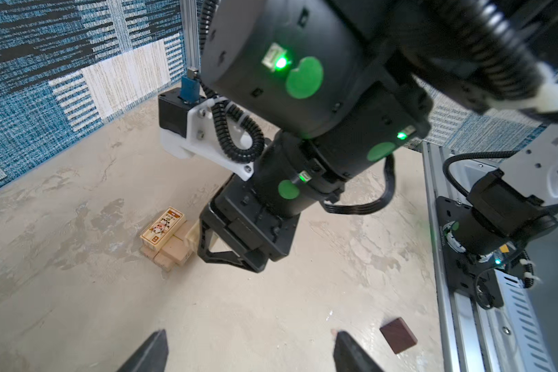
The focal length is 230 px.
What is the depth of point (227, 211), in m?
0.17
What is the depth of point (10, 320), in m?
0.27
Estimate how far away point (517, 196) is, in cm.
28.7
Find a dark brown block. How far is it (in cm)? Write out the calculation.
Position in the image: (398, 335)
Edges: (387, 342), (409, 328)
Size in pixels = √((409 − 387)² + (342 − 328)²) = 26 px
True size ≈ 3.2 cm
Distance from the camera = focal length × true size ÷ size in pixels = 230 × 3.2 ÷ 26 = 28.3 cm
